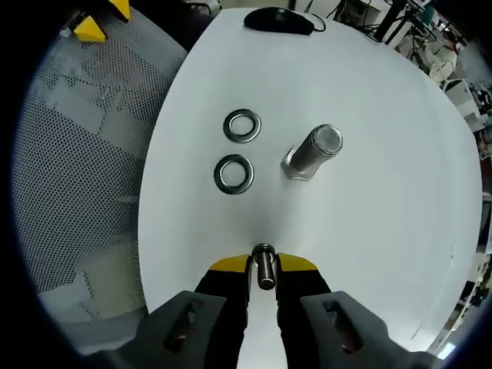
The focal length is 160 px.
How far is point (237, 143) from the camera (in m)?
0.146
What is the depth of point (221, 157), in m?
0.146
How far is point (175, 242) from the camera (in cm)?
13.7
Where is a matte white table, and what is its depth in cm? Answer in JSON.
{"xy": [369, 230], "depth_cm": 13.5}
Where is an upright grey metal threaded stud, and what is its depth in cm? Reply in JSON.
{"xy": [314, 151], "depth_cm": 8.3}
